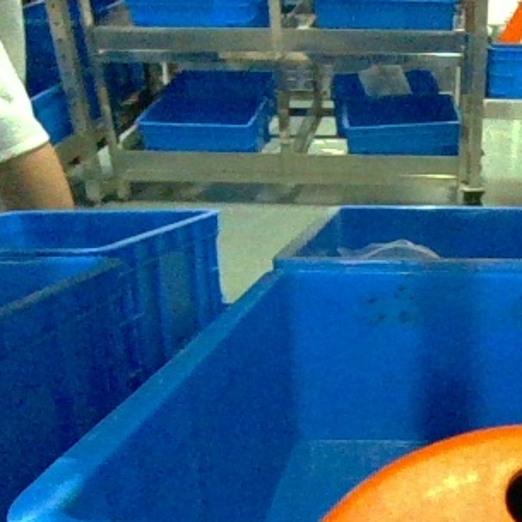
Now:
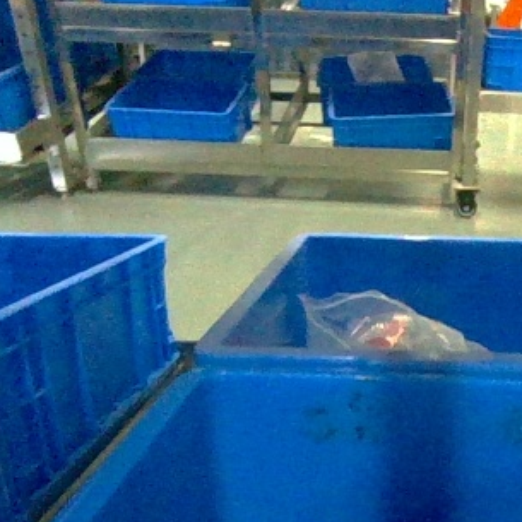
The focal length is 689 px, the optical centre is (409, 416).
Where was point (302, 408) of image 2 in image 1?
[358, 297]
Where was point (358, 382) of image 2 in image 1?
[402, 276]
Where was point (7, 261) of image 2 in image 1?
[81, 233]
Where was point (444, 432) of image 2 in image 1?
[467, 315]
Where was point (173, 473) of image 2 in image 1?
[271, 329]
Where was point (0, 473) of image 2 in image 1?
[120, 362]
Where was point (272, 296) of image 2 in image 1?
[320, 242]
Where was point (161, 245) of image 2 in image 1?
[215, 217]
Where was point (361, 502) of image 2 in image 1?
[403, 375]
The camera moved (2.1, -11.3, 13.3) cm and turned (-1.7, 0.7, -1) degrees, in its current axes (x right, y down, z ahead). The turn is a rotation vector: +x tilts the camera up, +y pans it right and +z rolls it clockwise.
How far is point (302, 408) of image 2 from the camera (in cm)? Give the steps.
In image 1: (358, 297)
Lens distortion: small
Without the rotation = (358, 297) rotated by (1.7, -0.7, 1) degrees = (351, 275)
Parallax in y = 275 - 408 = -133 px
Pixels from centre = 275 - 416 = -141 px
Depth = (focal length × move down - pixels from centre × move ahead) / parallax = (689 × (-11.3) - (-141) × 13.3) / (-133) = (-7785.7 - (-1875.3)) / (-133) = -5910.4 / (-133) = 44.4 cm
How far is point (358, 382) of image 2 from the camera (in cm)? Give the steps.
In image 1: (402, 276)
Lens distortion: small
Without the rotation = (402, 276) rotated by (1.7, -0.7, 1) degrees = (396, 254)
Parallax in y = 254 - 382 = -128 px
Pixels from centre = 254 - 416 = -162 px
Depth = (focal length × move down - pixels from centre × move ahead) / parallax = (689 × (-11.3) - (-162) × 13.3) / (-128) = (-7785.7 - (-2154.6)) / (-128) = -5631.1 / (-128) = 44.0 cm
